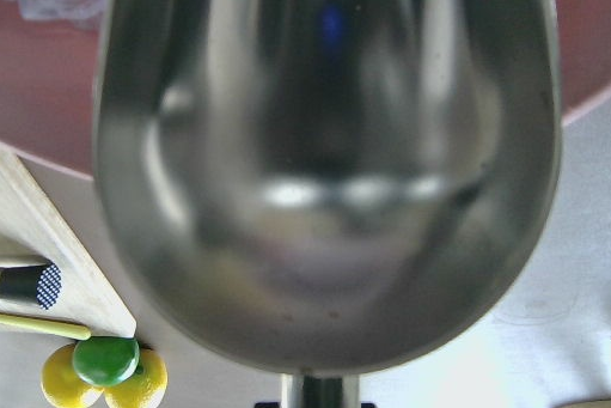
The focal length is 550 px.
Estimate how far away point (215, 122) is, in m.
0.107
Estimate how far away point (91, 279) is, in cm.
43.2
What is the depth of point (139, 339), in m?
0.571
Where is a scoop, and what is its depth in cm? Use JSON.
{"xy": [328, 135], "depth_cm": 10.5}
